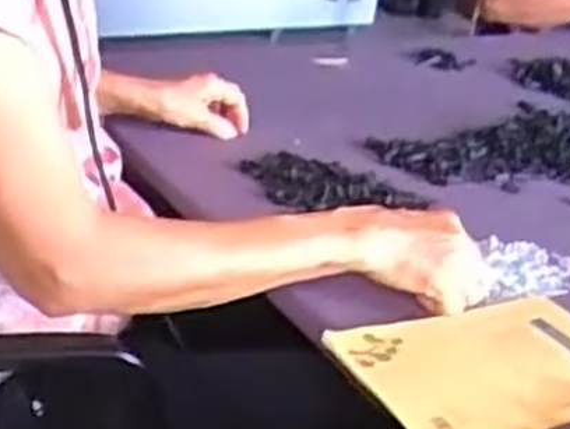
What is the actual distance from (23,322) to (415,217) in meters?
0.320

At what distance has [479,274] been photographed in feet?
2.532

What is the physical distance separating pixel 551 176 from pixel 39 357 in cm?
63.0

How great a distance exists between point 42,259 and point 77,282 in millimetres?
28

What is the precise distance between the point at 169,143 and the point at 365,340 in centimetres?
44.8

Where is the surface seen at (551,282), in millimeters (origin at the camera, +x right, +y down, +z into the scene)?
(231, 60, 842)

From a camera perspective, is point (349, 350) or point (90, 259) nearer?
point (90, 259)

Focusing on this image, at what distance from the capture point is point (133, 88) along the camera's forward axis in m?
1.029

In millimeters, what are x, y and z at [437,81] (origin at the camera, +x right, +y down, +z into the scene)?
(230, -199, 1474)

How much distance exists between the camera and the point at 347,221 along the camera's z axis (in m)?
0.710

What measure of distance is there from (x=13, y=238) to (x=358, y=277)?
27.1cm

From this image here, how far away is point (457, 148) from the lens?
1.110m

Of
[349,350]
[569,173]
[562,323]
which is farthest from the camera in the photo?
[569,173]

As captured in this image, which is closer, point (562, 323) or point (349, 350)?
point (349, 350)

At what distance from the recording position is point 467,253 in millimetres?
757

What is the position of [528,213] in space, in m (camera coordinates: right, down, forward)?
(0.250, -0.001, 0.997)

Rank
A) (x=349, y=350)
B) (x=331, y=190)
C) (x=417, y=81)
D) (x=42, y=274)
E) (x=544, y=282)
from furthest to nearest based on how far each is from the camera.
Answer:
(x=417, y=81), (x=331, y=190), (x=544, y=282), (x=349, y=350), (x=42, y=274)

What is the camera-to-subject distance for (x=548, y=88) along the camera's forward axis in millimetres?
1407

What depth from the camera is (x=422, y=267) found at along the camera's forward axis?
730 millimetres

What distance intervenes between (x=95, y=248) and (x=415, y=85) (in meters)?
0.927

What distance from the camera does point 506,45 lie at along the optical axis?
180.7 centimetres

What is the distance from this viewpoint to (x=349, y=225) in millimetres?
708

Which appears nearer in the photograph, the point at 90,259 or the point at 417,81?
the point at 90,259
